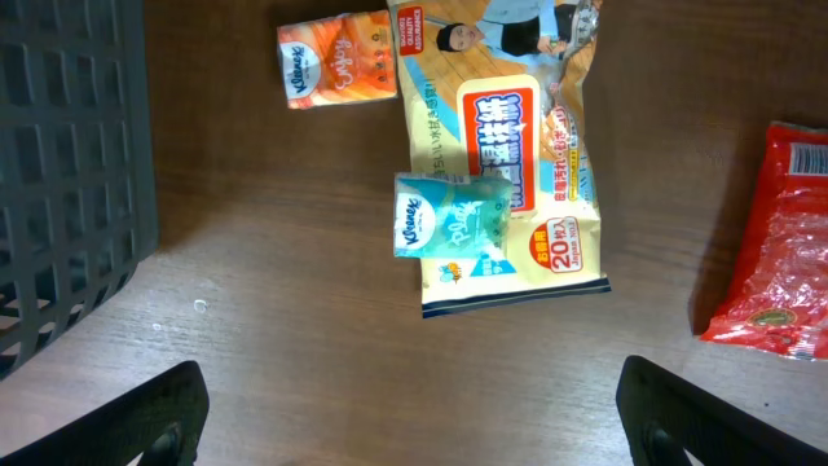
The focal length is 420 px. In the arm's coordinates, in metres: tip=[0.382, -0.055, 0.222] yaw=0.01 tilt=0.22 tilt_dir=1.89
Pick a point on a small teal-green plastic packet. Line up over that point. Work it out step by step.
Small teal-green plastic packet: at (453, 209)
Where the gripper would land: (431, 220)
Offset right in the image ≈ 0.013 m
Offset up in the image ≈ 0.007 m
Image right, in the arm's axes = (cos(yaw), sin(yaw)) = (cos(0.01), sin(0.01)) = (1.000, 0.010)
Image up, in the arm's axes = (-sin(yaw), cos(yaw)) = (-0.010, 1.000)
Move = offset right × image right + offset up × image up = 0.013 × (1.000, 0.010) + 0.007 × (-0.010, 1.000) = (0.013, 0.007) m
Goal = tip + move = (0.382, -0.055) + (0.013, 0.007) = (0.395, -0.048) m
Length of the move = √(0.013² + 0.007²) = 0.015 m
Lined up before moving (within 0.02 m)? 0.015 < 0.02, so yes
